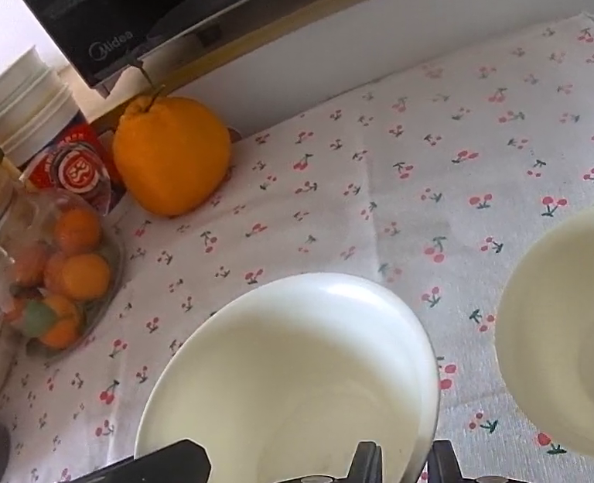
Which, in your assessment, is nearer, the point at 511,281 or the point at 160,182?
the point at 511,281

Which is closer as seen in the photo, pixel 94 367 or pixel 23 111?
pixel 94 367

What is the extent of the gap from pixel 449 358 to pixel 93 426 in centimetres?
24.5

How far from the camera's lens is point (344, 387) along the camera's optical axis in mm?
184

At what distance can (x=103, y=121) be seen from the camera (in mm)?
525

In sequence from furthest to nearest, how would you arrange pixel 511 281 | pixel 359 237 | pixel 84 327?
pixel 84 327
pixel 359 237
pixel 511 281

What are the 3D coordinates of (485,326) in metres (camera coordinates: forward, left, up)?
(0.272, -0.093, -0.041)

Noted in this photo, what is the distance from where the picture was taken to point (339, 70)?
0.486 m

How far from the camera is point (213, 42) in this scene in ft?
1.621

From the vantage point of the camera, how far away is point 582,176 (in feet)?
0.995

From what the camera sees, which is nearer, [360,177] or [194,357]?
[194,357]

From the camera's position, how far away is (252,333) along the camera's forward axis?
0.645 ft

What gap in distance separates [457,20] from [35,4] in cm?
34.1

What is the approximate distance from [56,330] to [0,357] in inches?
3.79

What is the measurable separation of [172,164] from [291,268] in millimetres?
138

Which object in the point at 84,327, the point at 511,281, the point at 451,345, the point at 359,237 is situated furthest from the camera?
the point at 84,327

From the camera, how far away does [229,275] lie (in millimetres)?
397

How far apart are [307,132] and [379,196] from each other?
0.124m

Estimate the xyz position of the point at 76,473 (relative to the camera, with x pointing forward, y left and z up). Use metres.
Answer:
(0.344, 0.153, -0.146)

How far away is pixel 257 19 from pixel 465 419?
0.375 m

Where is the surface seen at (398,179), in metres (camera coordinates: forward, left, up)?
(0.375, -0.066, 0.041)

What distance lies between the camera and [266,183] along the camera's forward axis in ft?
1.465

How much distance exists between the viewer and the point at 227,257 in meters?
0.413
